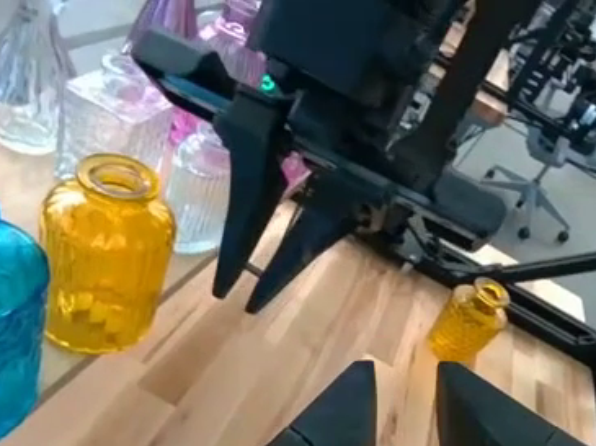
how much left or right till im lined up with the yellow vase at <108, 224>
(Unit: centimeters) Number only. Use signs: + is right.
-12.5
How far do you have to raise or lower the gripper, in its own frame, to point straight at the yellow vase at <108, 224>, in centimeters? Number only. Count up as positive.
0.4
